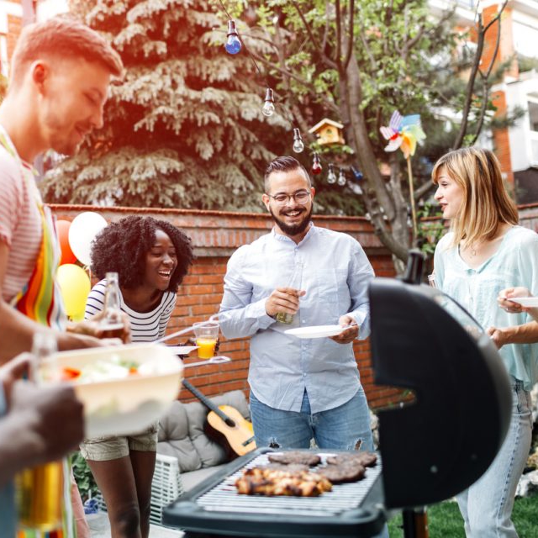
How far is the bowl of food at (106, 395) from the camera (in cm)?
113.3
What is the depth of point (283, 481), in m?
1.789
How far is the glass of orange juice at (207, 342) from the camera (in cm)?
332.6
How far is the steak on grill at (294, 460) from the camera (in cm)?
209.6
